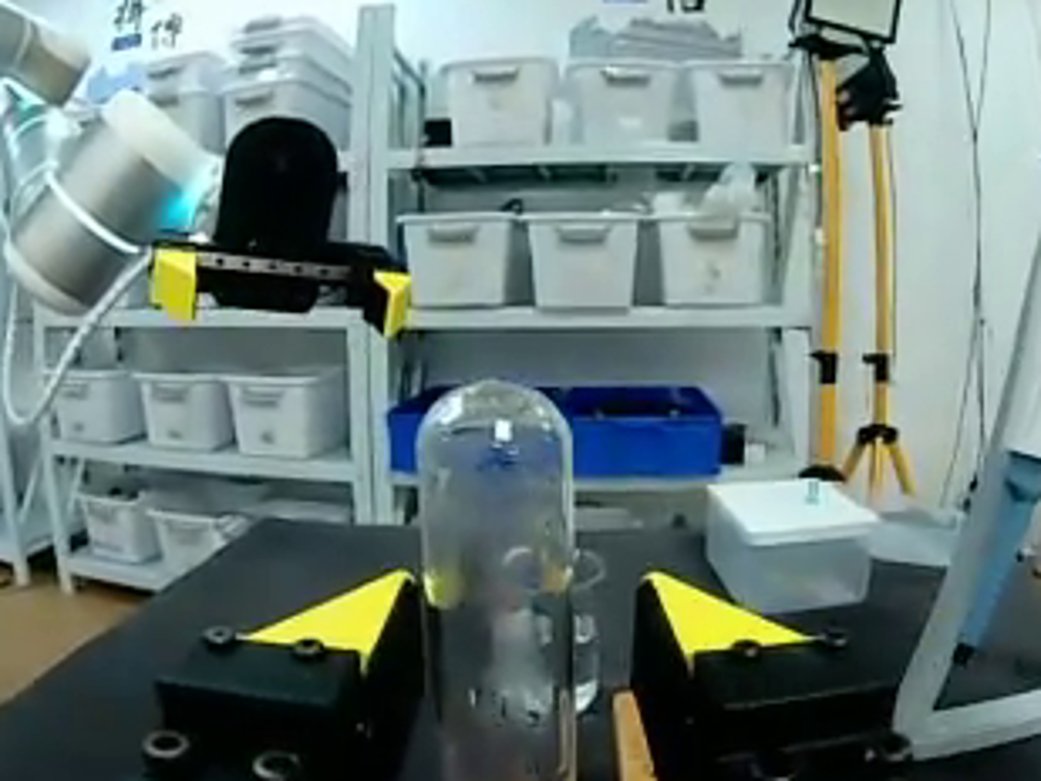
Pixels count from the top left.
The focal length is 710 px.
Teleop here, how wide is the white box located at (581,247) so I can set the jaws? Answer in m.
~0.245 m
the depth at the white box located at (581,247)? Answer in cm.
~170.5 cm
